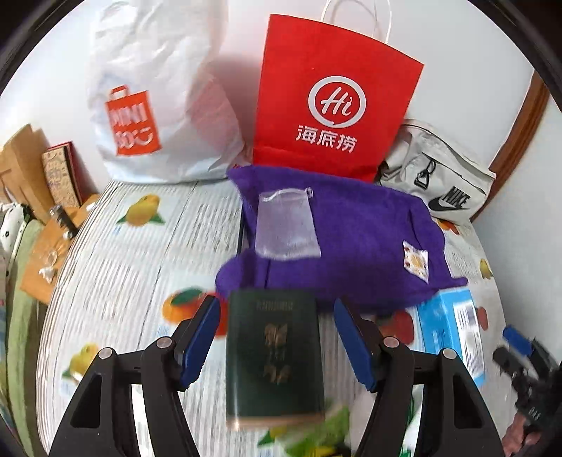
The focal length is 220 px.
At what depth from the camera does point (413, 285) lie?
0.275m

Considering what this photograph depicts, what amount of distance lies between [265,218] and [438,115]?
481 millimetres

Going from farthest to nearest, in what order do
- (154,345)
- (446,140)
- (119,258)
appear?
(446,140) > (119,258) > (154,345)

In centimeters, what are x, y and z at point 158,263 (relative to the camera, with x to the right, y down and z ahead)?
(-15.0, 2.4, 24.2)

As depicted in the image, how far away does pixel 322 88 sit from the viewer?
238 millimetres

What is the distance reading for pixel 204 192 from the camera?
1.047 feet

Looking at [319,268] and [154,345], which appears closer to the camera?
[154,345]

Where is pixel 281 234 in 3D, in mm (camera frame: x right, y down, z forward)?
(5, -13, 275)

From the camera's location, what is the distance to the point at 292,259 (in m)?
0.268

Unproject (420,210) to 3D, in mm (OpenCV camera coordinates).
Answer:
(269, -63, 338)

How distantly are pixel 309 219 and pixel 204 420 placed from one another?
11.10 inches

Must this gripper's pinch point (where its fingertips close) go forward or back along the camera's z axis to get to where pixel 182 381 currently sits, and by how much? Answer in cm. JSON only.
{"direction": "back", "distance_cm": 7.0}

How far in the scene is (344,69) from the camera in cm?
20.9

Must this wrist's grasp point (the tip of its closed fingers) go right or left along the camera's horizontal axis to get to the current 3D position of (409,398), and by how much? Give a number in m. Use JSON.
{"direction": "right", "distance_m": 0.041}

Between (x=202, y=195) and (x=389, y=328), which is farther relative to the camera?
(x=202, y=195)

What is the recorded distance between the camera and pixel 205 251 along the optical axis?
0.865 feet

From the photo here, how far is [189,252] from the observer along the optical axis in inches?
10.17

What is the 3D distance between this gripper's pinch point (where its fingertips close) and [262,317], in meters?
0.048

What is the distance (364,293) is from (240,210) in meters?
0.209

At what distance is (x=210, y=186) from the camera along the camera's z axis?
0.329 meters

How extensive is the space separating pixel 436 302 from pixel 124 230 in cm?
44.6

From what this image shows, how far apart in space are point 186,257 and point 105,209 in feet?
0.618

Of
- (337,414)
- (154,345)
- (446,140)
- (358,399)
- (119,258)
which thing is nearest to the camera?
(154,345)

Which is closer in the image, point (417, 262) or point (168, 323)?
point (168, 323)

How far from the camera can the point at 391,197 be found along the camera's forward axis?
354mm

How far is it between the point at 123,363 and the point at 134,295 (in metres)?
0.188

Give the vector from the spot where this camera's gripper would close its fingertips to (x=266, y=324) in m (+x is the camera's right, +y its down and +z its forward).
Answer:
(-0.009, 0.030, 0.036)
